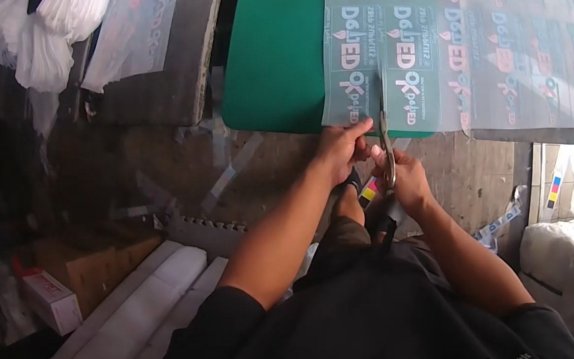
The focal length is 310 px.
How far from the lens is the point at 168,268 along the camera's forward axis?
4.492 ft

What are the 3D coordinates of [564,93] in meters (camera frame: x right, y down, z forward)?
(0.537, -0.156, 0.392)

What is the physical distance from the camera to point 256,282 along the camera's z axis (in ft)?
1.18

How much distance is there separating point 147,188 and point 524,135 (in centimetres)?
173.2

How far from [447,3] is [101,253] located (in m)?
1.60

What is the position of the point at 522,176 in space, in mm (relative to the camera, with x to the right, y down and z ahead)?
(1080, 22, 1108)

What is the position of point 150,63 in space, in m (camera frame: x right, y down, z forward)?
(-0.330, -0.245, 0.614)

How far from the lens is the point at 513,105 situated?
429 mm

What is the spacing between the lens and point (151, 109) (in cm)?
62.4

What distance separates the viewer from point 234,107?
56.1 centimetres

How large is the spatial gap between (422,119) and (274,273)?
1.147 feet

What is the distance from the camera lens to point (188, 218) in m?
1.55

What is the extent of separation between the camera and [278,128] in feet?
1.78

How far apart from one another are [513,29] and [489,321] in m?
0.52

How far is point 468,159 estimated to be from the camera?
117.4cm

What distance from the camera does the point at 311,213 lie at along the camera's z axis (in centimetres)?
43.2

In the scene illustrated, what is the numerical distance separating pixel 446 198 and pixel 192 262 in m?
1.27
